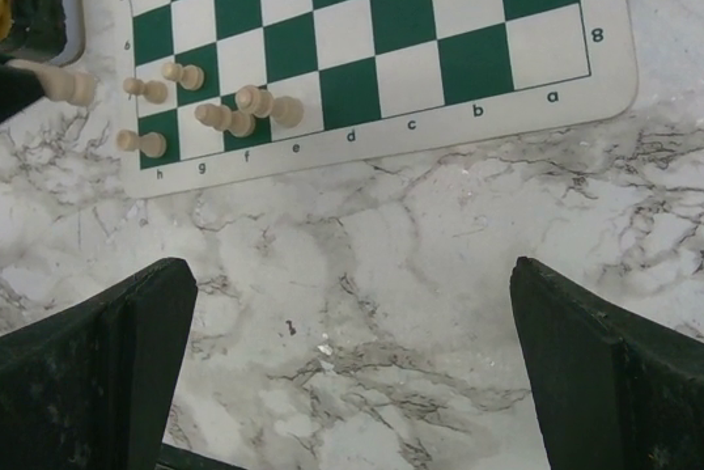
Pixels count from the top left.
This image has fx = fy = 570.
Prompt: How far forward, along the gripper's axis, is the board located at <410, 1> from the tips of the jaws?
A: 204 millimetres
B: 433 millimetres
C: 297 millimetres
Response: A

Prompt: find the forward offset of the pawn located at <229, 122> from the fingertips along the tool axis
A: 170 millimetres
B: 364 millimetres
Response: A

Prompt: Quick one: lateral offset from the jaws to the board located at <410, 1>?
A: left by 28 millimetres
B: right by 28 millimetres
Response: B

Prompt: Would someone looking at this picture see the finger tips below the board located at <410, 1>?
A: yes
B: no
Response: A

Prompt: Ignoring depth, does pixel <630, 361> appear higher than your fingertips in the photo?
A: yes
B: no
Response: B

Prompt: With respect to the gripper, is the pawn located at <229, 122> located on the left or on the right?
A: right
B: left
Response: B

